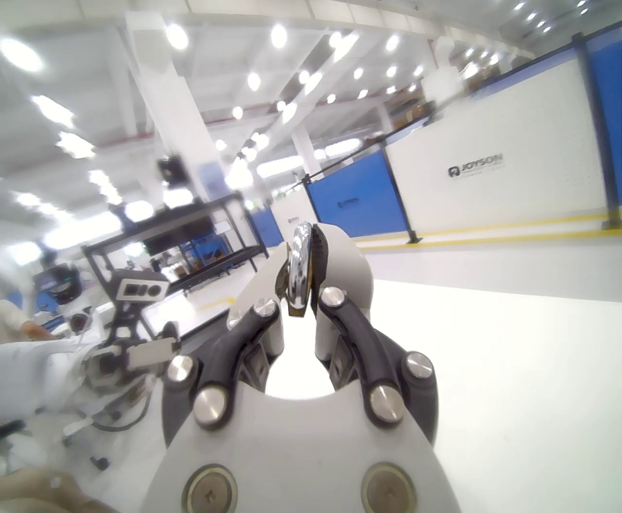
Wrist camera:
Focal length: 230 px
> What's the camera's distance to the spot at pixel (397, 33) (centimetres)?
Close to 390.3 cm.
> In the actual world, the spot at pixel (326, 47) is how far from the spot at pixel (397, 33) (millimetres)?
1297 mm
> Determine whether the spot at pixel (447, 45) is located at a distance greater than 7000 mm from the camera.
no
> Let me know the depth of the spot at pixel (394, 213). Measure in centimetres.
Estimated at 254.3 cm.
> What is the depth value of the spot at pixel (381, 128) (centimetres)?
Around 591.2 cm.
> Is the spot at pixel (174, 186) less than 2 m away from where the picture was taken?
no
